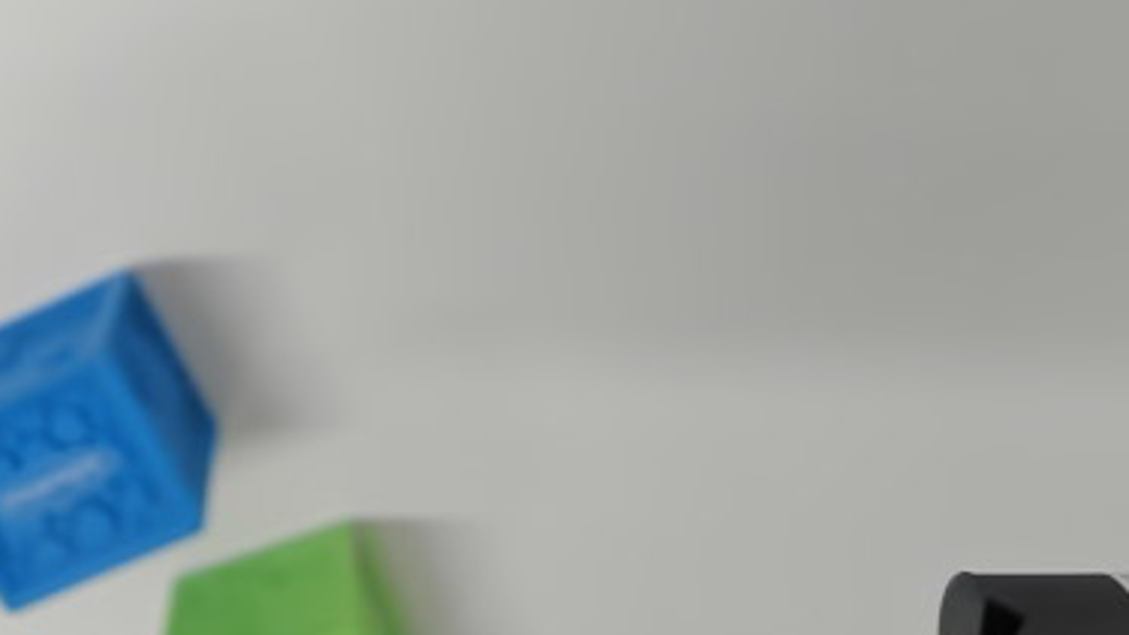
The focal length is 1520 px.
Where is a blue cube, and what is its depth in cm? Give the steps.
Location: (61, 431)
Opposite edges: (9, 326), (118, 564)
Span in the image = √((118 − 9)² + (564 − 326)²) = 262 px
Actual span ≈ 6.7 cm
Distance = focal length × actual span / span in the image = 1520 × 6.7 / 262 = 38.9 cm
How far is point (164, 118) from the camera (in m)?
0.386
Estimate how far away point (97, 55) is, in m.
0.380
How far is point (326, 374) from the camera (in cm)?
40.9
